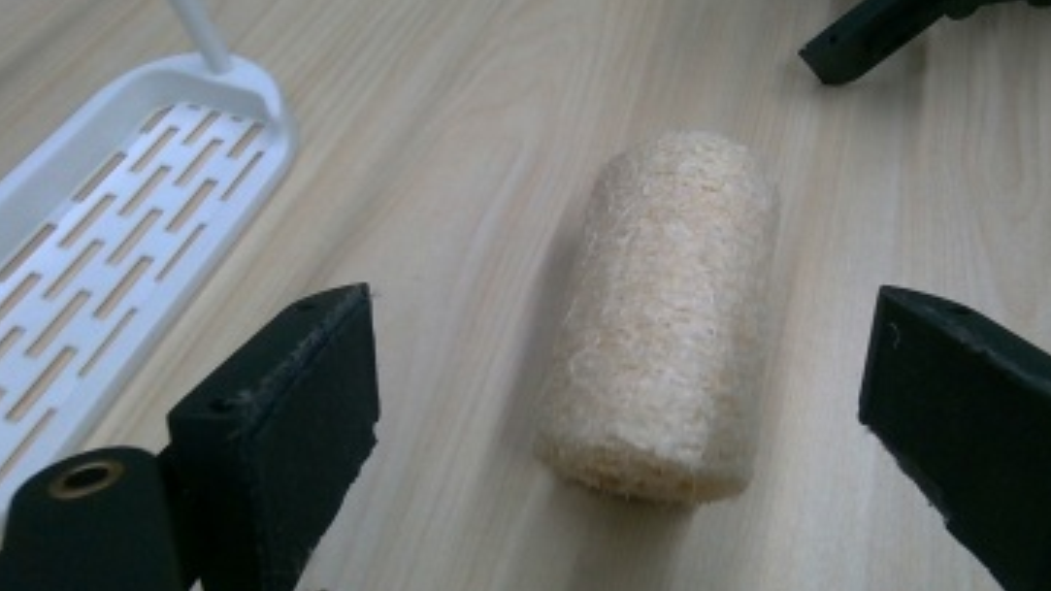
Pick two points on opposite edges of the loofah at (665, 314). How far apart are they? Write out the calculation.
Real size ~ 4.5 cm
Edge pixels: (565, 306), (768, 324)
Apparent size = sqrt((768 - 565)**2 + (324 - 306)**2) = 204 px
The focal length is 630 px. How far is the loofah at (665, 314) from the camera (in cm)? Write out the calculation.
Distance from the camera = focal length * real size / apparent size = 630 * 4.5 / 204 = 13.9 cm
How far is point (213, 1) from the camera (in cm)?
25.6
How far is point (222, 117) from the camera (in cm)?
21.8
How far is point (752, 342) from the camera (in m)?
0.134
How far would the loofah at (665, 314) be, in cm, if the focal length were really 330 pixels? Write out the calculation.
Distance from the camera = focal length * real size / apparent size = 330 * 4.5 / 204 = 7.3 cm
